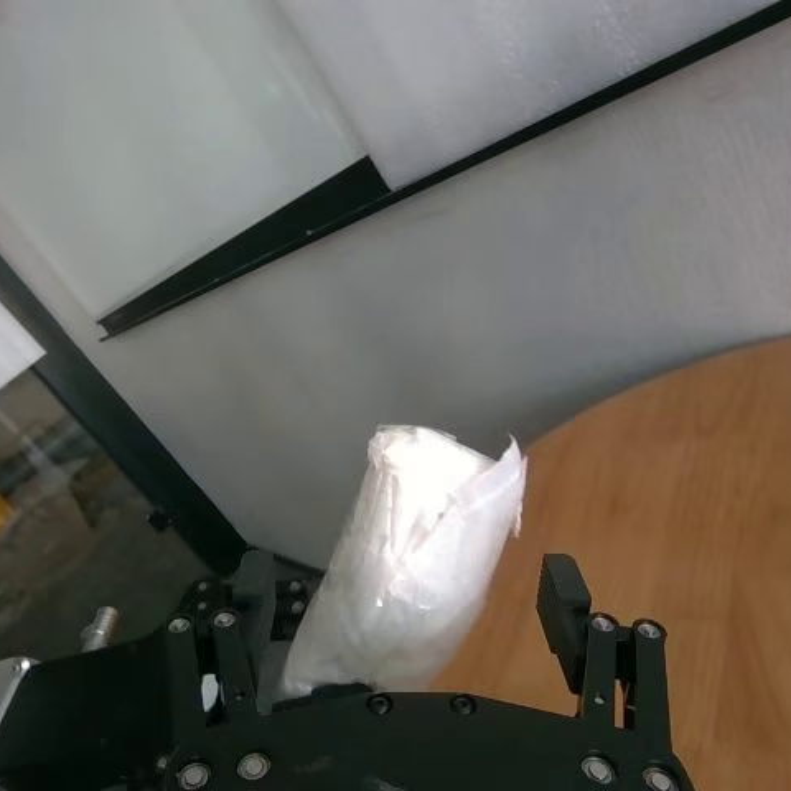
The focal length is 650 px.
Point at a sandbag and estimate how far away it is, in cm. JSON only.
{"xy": [406, 552], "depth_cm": 18.2}
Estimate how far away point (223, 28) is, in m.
0.712
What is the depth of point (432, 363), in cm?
90.2
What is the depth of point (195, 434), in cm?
193.5
